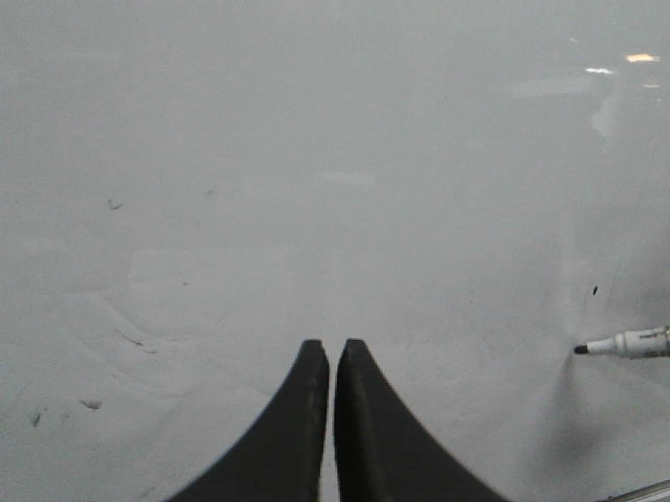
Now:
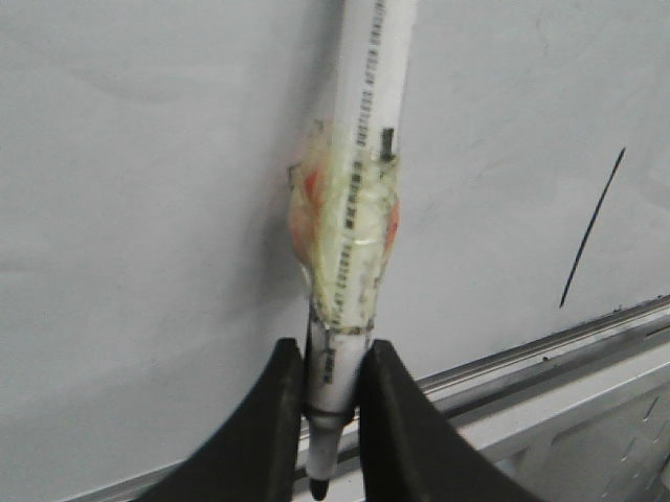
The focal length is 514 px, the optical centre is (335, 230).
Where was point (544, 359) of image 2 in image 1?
out of view
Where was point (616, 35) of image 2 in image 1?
[533, 335]
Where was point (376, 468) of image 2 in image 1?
on the gripper
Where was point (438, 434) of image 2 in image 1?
on the gripper
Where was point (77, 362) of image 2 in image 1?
out of view
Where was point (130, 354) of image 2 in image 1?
out of view
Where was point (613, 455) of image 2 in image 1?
out of view
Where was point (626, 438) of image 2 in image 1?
out of view
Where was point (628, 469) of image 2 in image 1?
out of view
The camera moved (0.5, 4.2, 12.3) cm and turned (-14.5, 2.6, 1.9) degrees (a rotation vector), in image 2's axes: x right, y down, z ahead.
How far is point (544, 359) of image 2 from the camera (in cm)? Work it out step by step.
Match in image 1: out of view, so can't triangulate
Depth by eye ≈ 23.2 cm
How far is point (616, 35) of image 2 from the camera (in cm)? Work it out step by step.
Match in image 1: (533, 335)
Lens distortion: small
Corrected for the turn = (533, 335) rotated by (14.5, -2.6, -1.9) degrees = (505, 197)
Disparity in y = 197 - 35 = 162 px
Pixels from centre = 197 - 230 = -33 px
Depth = (focal length · move down - pixels from centre · move ahead) / disparity = (514 · 4.2 - (-33) · 12.3) / 162 = (2158.8 - (-405.9)) / 162 = 2564.7 / 162 = 15.8 cm
